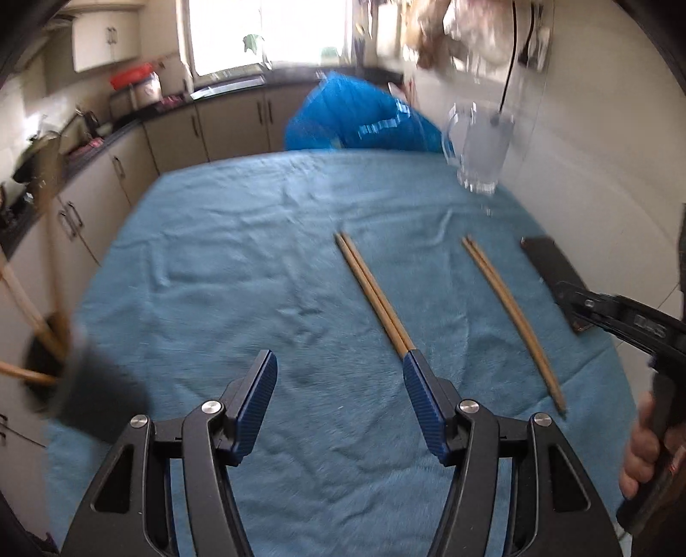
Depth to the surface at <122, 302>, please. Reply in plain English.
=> The surface at <122, 302> lies at roughly 22.8 centimetres from the camera.
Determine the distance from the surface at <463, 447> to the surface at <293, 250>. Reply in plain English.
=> The vector from the surface at <463, 447> to the surface at <293, 250> has a length of 25.7 centimetres.
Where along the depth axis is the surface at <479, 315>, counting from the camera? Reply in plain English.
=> From where the picture was taken, the surface at <479, 315> is about 23.6 centimetres away.
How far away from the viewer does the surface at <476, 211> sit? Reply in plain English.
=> Relative to the camera, the surface at <476, 211> sits at a depth of 35.6 centimetres.
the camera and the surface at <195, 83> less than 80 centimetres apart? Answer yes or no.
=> no
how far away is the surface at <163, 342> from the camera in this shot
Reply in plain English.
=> From the viewpoint of this photo, the surface at <163, 342> is 20.3 centimetres away.
